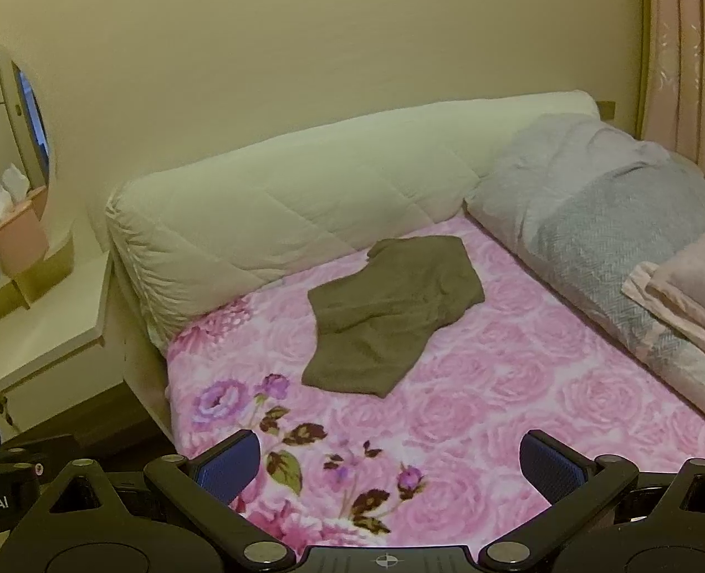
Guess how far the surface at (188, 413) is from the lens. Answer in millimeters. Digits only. 672
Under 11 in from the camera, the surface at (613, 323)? No
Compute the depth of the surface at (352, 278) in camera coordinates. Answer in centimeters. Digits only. 91.9
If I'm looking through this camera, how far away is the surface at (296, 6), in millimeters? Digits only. 867
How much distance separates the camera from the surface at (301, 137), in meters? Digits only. 0.959
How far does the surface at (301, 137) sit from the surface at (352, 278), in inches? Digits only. 14.6
